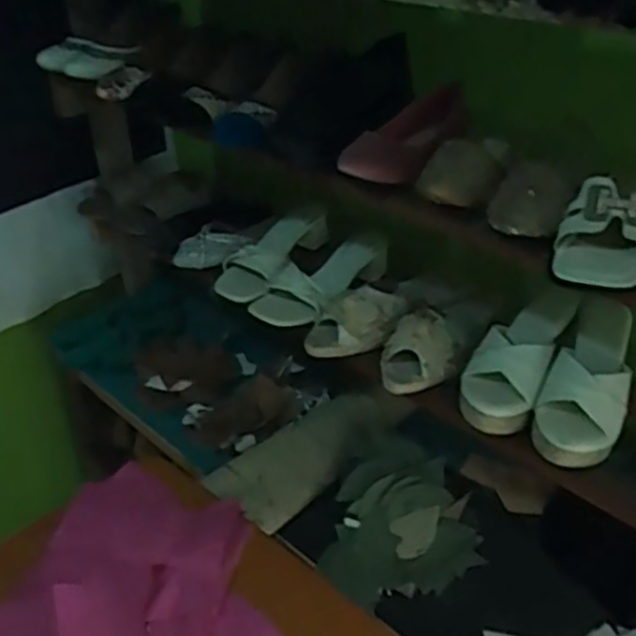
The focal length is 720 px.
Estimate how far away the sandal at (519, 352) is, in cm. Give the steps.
Edges: (553, 287), (487, 434)
Actual size ~ 18.3 cm
Size in pixels = sqrt((553 - 487)**2 + (434 - 287)**2) = 161 px
Distance = focal length * actual size / size in pixels = 720 * 18.3 / 161 = 81.8 cm
